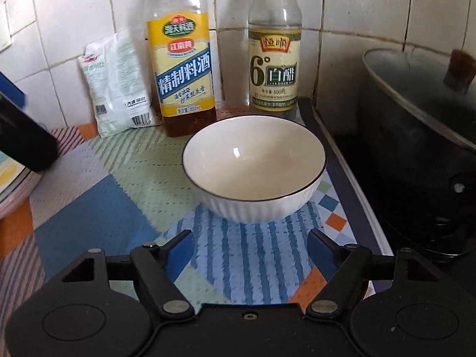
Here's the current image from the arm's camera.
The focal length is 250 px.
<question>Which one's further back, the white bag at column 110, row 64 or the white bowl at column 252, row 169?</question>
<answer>The white bag</answer>
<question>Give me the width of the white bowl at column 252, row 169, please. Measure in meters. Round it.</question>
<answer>0.11 meters</answer>
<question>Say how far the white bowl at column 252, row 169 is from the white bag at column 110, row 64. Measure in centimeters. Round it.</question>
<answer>26 centimeters</answer>
